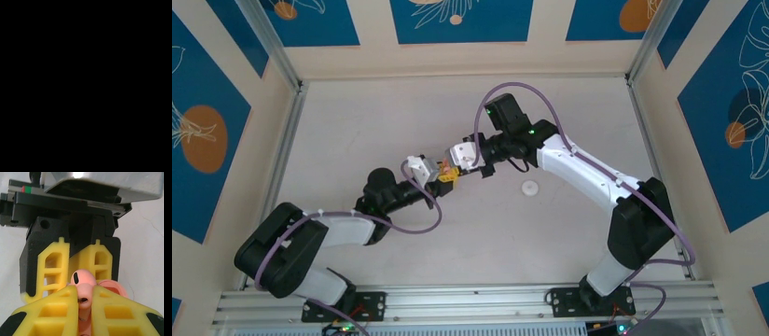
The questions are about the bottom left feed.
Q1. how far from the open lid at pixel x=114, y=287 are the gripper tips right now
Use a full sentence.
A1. The open lid at pixel x=114, y=287 is located 1.7 centimetres from the end effector's fingertips.

